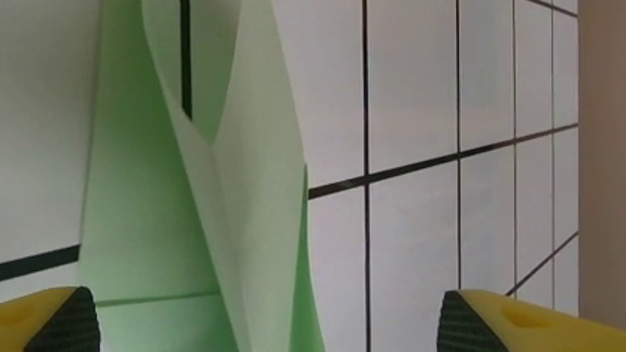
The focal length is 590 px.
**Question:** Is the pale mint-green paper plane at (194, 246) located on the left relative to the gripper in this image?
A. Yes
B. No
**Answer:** A

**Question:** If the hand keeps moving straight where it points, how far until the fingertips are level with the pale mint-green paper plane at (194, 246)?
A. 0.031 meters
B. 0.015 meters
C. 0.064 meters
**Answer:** C

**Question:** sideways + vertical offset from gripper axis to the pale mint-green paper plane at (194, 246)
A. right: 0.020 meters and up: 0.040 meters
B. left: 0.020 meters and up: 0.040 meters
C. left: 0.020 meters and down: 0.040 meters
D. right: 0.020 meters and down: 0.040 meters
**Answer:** C

